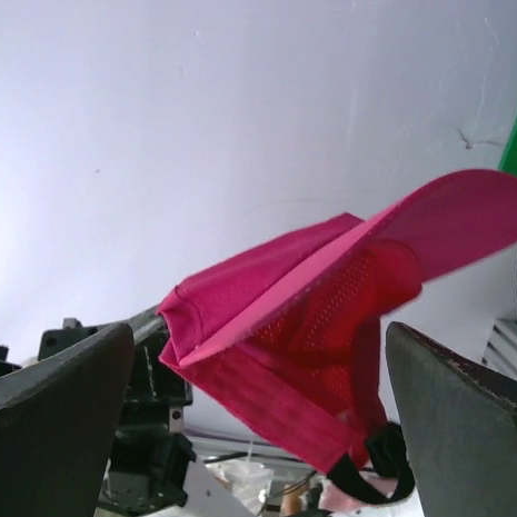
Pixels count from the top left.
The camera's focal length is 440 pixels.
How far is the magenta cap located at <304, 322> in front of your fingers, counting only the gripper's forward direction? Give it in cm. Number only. 5.2
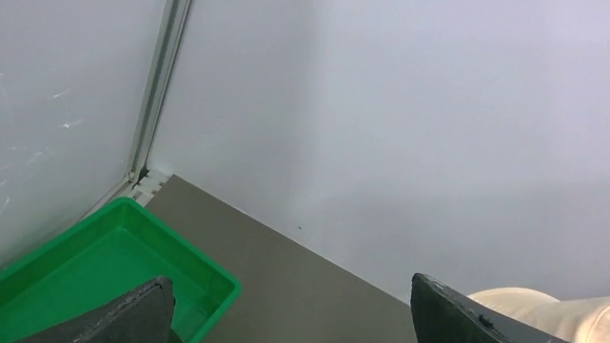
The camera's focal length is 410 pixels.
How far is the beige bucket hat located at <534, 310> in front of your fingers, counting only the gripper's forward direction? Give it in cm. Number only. 11.8
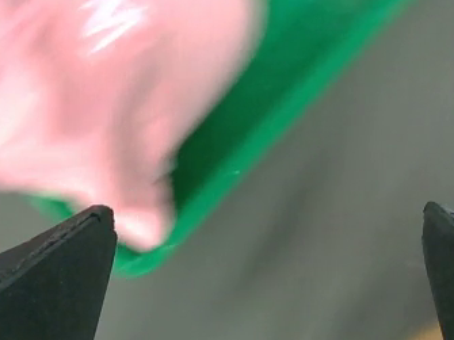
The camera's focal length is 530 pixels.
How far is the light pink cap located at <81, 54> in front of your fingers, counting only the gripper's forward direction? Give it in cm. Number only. 12.2
